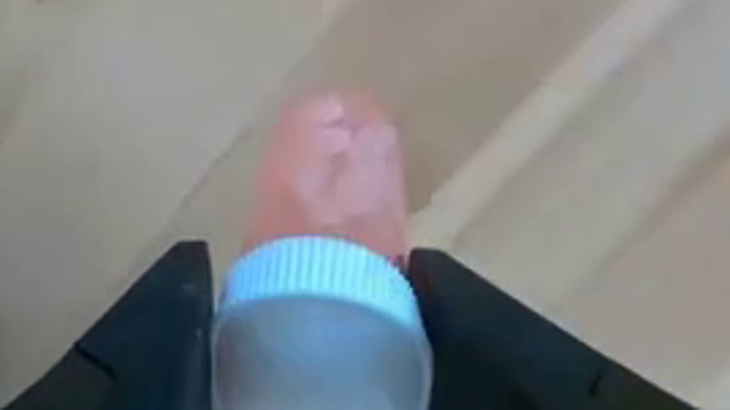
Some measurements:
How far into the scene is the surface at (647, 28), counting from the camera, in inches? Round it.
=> roughly 8 inches
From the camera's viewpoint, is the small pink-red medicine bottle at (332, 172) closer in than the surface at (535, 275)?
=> yep
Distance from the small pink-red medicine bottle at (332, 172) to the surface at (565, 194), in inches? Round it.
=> roughly 4 inches
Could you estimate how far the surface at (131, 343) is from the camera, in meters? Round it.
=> roughly 0.08 meters
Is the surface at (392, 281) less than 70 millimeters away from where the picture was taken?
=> nope
